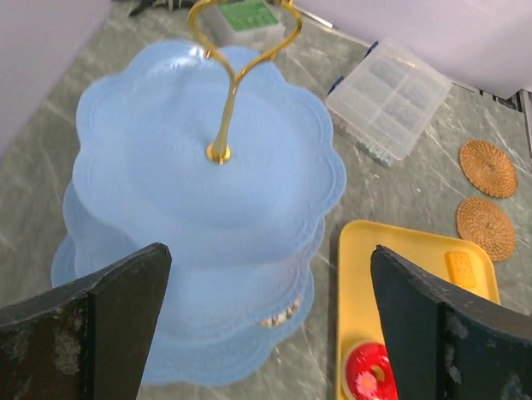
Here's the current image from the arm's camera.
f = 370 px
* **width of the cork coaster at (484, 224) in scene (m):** 0.10
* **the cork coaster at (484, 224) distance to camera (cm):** 53
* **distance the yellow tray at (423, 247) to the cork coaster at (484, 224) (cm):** 12
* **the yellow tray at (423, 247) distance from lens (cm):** 48
